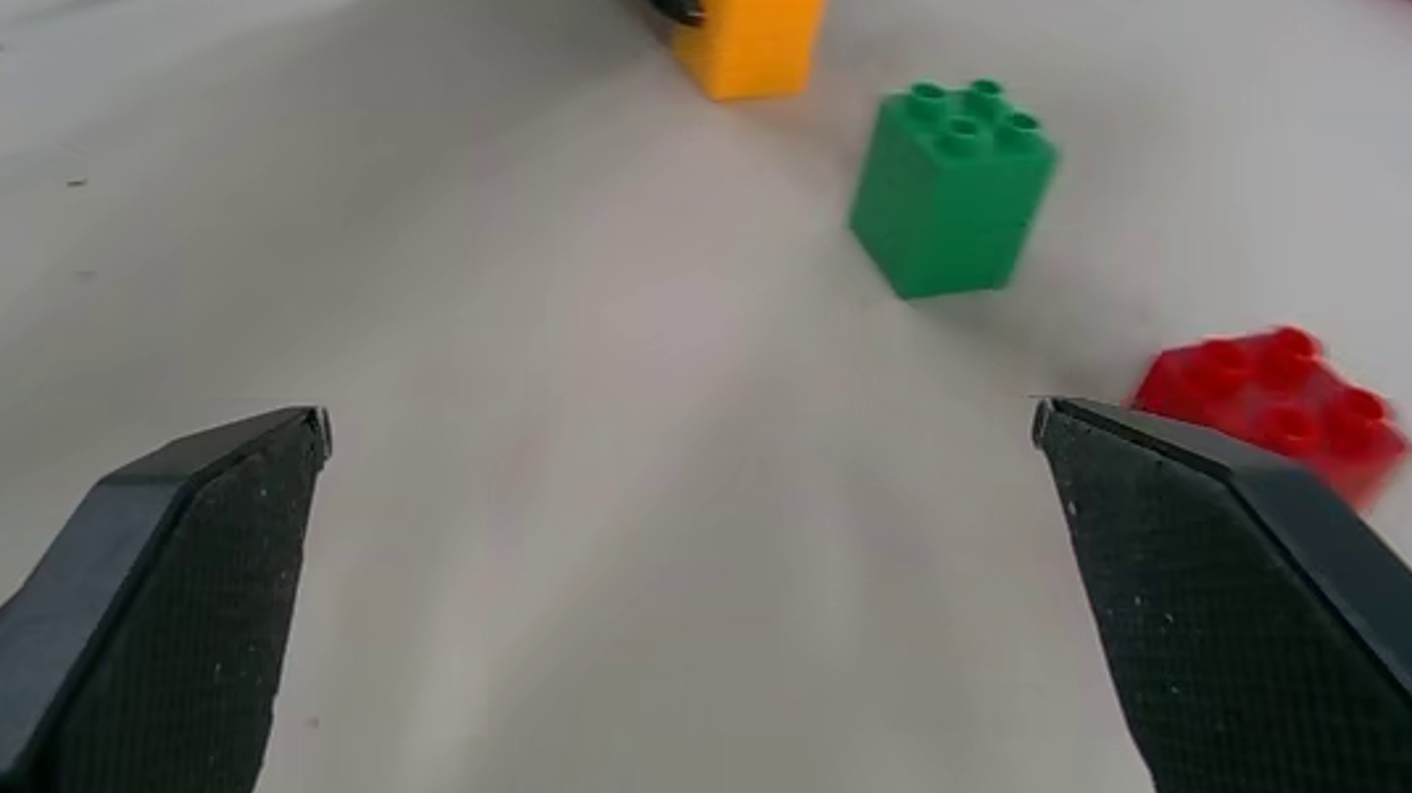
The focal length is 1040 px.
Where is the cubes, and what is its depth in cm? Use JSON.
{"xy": [952, 191], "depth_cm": 22.4}
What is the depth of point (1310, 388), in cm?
17.9
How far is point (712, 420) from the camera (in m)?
0.217
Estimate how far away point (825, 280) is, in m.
0.252
